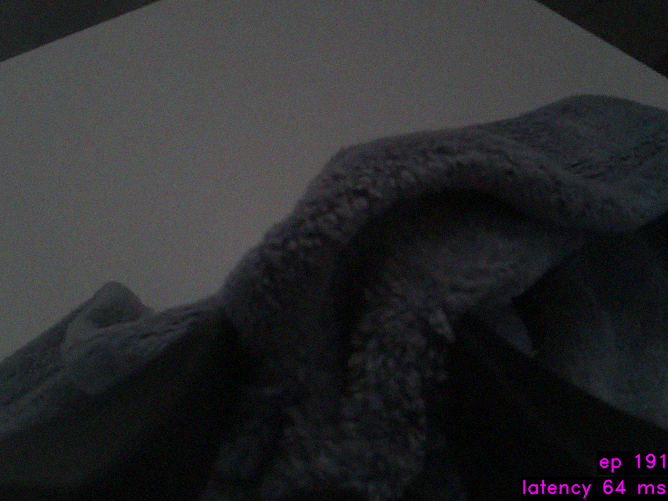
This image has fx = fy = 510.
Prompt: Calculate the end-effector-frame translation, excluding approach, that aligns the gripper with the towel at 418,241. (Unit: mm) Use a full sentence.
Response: The planar move that aligns the end effector with the towel at 418,241 is 16 millimeters to the right and 31 millimeters up.

